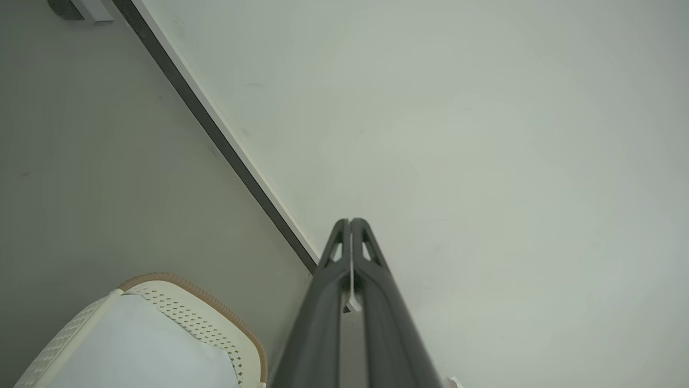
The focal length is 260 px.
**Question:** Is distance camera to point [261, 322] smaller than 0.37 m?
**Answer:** No

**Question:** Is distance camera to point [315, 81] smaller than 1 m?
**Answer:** Yes

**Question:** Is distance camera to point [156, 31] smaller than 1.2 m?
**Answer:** Yes

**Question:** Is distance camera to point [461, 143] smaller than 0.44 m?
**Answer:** No

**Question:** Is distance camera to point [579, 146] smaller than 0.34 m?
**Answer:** No

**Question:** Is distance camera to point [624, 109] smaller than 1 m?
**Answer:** Yes

